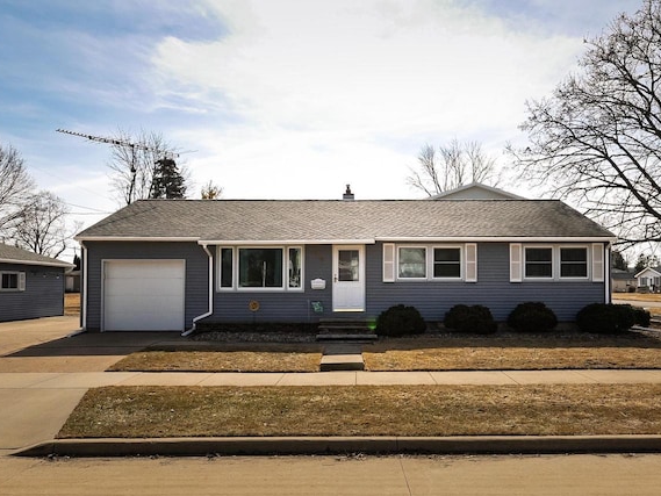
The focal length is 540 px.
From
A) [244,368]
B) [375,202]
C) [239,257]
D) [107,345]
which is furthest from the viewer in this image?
[375,202]

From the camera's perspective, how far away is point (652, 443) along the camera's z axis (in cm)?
652

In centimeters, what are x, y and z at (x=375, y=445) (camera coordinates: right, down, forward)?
(55, 239, 659)

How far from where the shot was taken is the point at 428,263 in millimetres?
17411

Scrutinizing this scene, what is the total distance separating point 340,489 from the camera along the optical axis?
5.40 metres

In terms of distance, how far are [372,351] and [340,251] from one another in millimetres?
4885

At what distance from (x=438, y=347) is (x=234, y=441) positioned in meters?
7.90

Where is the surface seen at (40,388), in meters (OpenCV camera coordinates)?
(-5.09, 2.46, 9.62)

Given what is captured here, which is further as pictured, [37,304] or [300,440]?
[37,304]

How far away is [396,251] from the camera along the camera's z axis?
17316 mm

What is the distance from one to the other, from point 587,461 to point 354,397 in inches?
135

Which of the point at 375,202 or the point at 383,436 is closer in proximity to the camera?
the point at 383,436

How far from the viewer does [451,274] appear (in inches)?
686

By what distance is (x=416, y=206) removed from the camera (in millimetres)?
21003

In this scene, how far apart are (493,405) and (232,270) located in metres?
11.1

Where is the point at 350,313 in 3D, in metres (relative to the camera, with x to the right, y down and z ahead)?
(0.62, 2.03, 17.02)

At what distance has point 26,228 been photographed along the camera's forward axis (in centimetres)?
5087

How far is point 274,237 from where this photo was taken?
1728 cm

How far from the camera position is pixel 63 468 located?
6.25 metres

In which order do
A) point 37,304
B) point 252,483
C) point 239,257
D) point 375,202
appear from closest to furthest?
point 252,483
point 239,257
point 375,202
point 37,304

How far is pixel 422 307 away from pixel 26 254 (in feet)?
65.8

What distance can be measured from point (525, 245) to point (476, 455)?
1214 centimetres

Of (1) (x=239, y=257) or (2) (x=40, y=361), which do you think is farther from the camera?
(1) (x=239, y=257)
